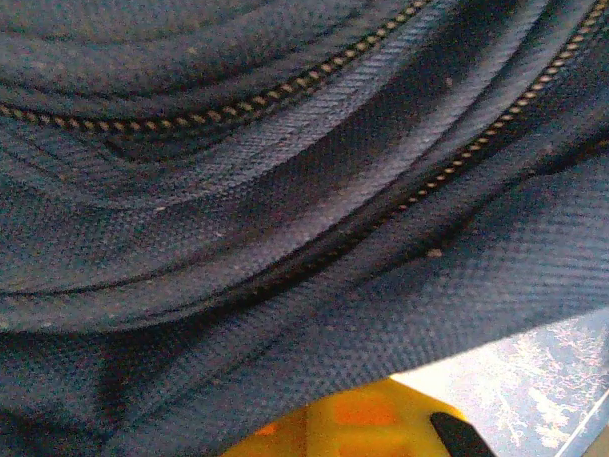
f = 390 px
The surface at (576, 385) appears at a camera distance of 0.16m.
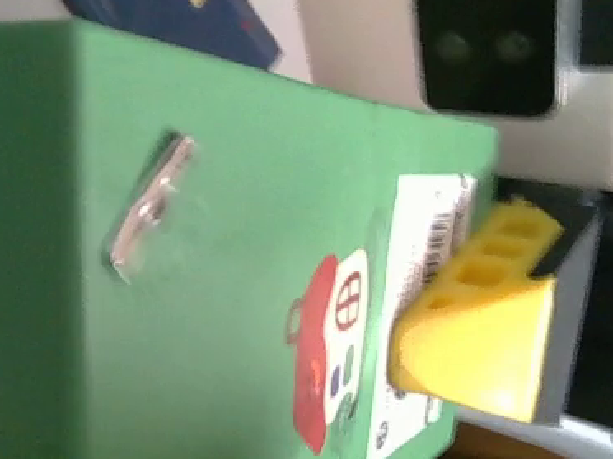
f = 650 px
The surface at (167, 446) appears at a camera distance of 0.06m.
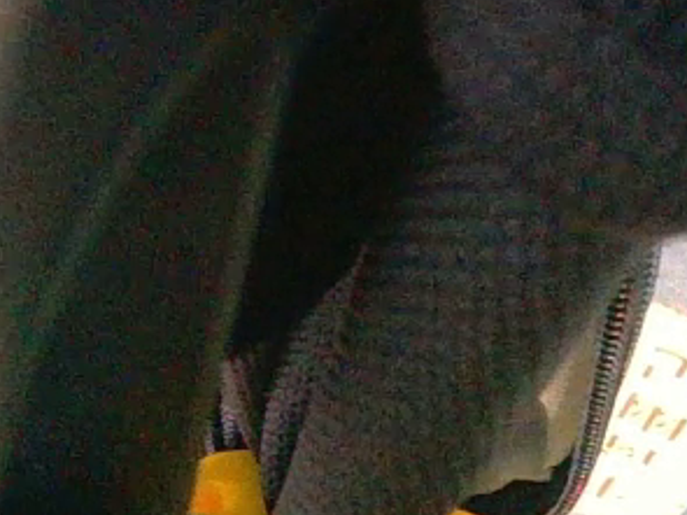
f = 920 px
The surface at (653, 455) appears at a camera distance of 0.22m.
